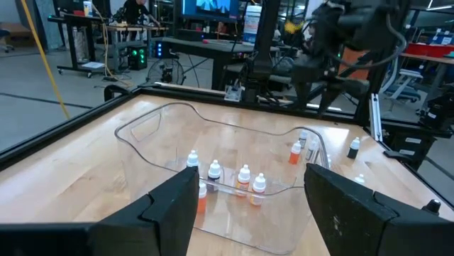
gripper has to go right for the small white-capped bottle at (x=215, y=166)? Return a boolean.
=> False
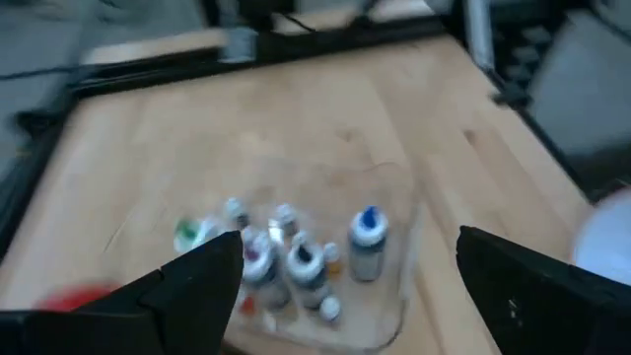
gripper has to go right for the bottle at (x=369, y=225)? Return a boolean.
=> True
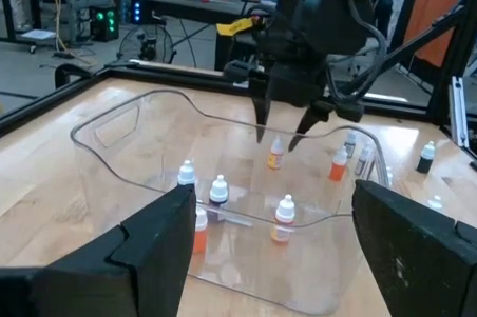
gripper has to go right for the white cap at (x=220, y=185)? Return a boolean.
=> False
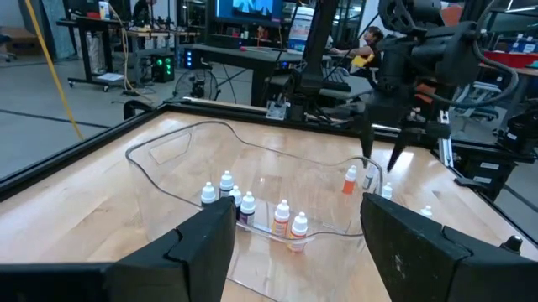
gripper has to go right for the white cap at (x=208, y=193)? Return a boolean.
=> False
